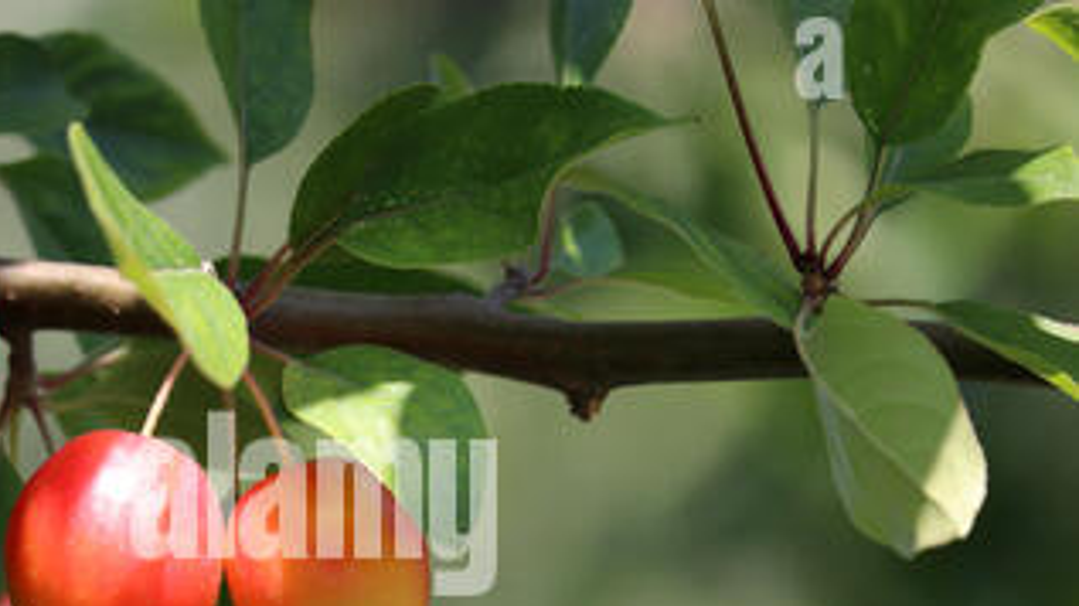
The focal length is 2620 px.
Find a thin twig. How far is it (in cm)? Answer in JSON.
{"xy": [239, 219], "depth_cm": 40.4}
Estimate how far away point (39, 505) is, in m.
0.358
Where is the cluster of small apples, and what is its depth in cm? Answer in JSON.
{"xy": [83, 522], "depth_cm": 35.4}
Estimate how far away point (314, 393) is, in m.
0.356
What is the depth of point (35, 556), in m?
0.357
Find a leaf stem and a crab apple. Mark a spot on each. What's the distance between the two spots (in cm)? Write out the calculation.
Leaf stem: at (811, 171), depth ≈ 40.5 cm
Crab apple: at (117, 556), depth ≈ 35.3 cm
Offset across the image ≈ 11.9 cm
Depth offset = 40.5 - 35.3 = 5.2 cm
Total distance = √(offset across the image² + depth offset²) = √(11.9² + 5.2²) = 13.0 cm
